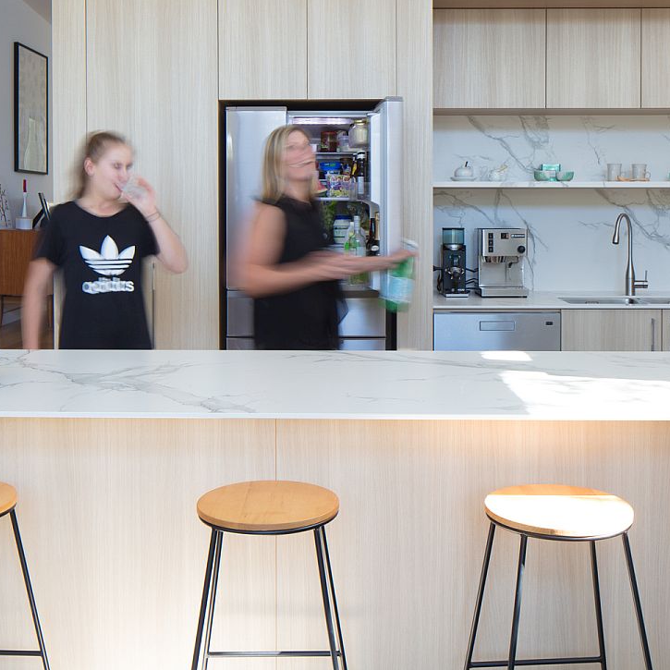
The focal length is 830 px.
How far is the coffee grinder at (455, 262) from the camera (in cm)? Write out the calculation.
Opposite edges: (449, 227), (454, 296)
Actual span ~ 36.7 cm
Span in the image = sqrt((454 - 449)**2 + (296 - 227)**2) = 69 px
Depth = focal length * actual span / span in the image = 830 * 36.7 / 69 = 441.5 cm
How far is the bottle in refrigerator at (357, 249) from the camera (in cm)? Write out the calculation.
Opposite edges: (353, 215), (357, 289)
Actual span ~ 34.3 cm
Span in the image = sqrt((357 - 353)**2 + (289 - 215)**2) = 74 px
Depth = focal length * actual span / span in the image = 830 * 34.3 / 74 = 384.7 cm
